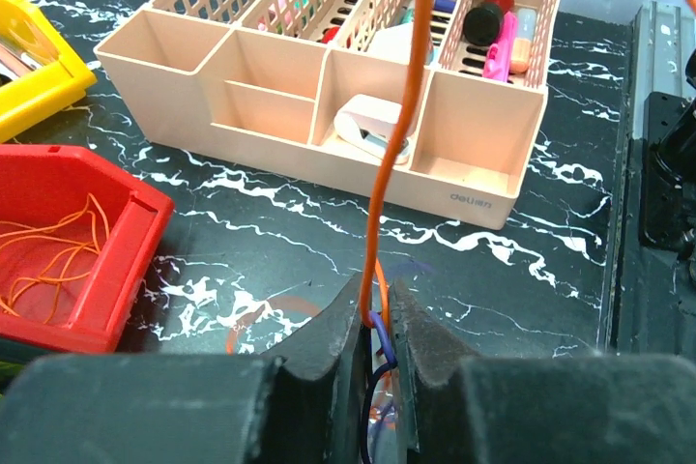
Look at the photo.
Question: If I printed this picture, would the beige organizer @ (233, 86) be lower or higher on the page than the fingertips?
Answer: Higher

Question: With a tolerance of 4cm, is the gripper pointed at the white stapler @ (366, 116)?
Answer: No

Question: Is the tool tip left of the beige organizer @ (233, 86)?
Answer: No

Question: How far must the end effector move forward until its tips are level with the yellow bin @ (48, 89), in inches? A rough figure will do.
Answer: 10in

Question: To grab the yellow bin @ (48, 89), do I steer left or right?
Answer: Left

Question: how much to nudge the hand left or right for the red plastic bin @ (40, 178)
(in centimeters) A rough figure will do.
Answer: 23cm to the left

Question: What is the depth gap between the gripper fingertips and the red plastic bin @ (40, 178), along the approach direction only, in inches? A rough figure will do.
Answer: 5in

